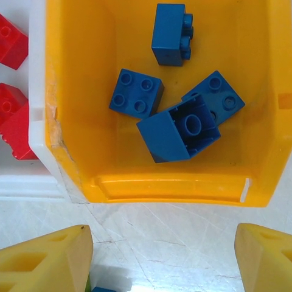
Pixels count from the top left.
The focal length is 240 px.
Operator: Is the orange plastic bin near (71, 122) further left than the gripper is? Answer in JSON.
Robot: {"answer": true}
Operator: tcp to the orange plastic bin near (71, 122) along the approach axis, how far
Give it in m. Answer in JSON.
Robot: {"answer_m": 0.054}
